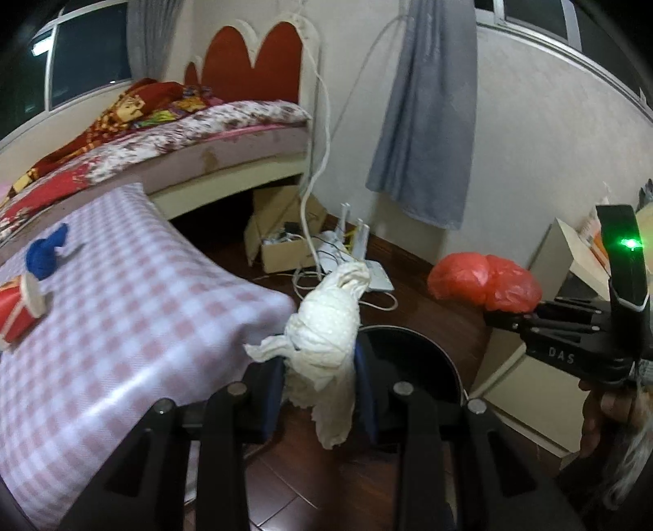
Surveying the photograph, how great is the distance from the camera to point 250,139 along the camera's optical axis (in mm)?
701

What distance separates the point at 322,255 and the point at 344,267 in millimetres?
805

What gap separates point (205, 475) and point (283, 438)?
529 mm

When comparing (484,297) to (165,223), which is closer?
(484,297)

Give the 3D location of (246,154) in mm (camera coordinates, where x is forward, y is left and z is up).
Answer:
(726, 239, 409)

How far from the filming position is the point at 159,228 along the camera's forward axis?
0.898ft

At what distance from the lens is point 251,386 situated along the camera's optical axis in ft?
0.253

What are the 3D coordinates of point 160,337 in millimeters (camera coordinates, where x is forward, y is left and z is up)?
(150, 114, -42)

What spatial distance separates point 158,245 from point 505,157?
2.656ft

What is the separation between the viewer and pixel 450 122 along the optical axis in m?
0.430

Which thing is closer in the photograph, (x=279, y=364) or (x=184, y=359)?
(x=279, y=364)

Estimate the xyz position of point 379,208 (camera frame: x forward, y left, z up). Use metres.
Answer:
(0.901, -0.226, 0.266)

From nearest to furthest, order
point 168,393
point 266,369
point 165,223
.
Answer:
point 266,369
point 168,393
point 165,223

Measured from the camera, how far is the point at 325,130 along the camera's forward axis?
0.870 meters

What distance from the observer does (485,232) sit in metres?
0.654

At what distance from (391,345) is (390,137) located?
0.518 meters

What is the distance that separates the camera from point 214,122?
607 mm

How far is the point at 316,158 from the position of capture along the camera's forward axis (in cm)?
97.0

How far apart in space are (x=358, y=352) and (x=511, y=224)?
0.762 m

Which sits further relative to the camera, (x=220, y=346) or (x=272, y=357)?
(x=220, y=346)

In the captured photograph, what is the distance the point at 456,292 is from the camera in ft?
0.543

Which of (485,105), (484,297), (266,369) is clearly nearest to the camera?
(266,369)

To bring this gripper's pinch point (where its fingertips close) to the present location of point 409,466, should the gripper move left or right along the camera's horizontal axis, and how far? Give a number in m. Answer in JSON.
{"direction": "right", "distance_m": 0.021}

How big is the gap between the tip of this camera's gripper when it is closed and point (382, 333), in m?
0.322

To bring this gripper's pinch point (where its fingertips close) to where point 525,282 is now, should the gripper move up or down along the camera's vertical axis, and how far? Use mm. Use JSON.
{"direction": "up", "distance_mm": 32}

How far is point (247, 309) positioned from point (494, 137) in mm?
756

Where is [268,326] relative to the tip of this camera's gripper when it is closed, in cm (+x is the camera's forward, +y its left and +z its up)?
(6.4, 4.0, -0.3)
